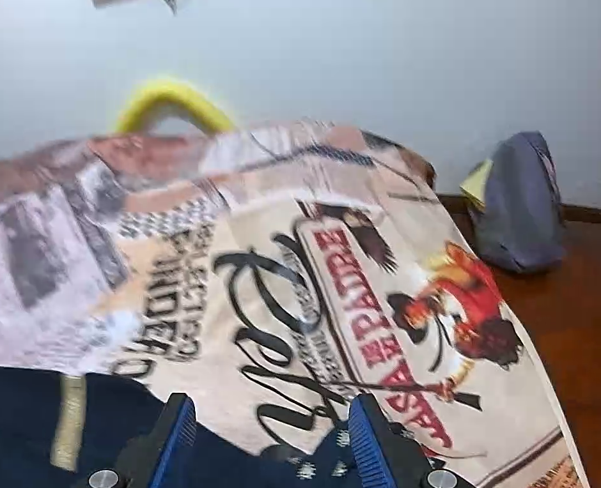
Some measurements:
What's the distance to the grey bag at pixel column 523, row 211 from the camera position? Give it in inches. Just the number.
44.8

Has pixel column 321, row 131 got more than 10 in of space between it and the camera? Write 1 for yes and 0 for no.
1

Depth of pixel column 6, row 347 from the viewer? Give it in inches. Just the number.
14.2

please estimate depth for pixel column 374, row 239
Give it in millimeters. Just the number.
435

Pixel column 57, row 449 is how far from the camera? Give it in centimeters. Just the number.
18.3

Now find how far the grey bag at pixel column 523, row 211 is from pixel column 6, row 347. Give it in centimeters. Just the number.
134.8

